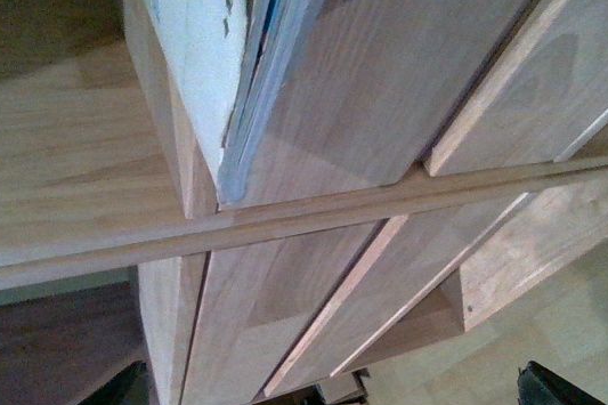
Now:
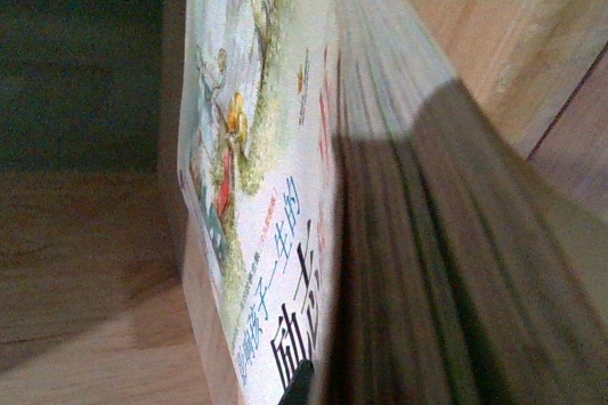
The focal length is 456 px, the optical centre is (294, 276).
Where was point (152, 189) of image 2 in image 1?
out of view
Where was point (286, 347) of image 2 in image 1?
out of view
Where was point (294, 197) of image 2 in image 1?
out of view
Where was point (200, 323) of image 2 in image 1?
[140, 61]
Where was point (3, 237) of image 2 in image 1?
out of view
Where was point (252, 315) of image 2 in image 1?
out of view
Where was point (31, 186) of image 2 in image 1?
out of view
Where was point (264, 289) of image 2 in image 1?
out of view
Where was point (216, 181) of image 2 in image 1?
out of view
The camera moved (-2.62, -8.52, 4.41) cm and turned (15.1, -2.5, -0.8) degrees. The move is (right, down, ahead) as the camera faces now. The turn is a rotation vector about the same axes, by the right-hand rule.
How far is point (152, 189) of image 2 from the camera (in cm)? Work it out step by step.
Match in image 1: out of view, so can't triangulate
Depth by eye ≈ 37.9 cm
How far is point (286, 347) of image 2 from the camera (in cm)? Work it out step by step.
Match in image 1: out of view, so can't triangulate
Depth by eye ≈ 11.2 cm
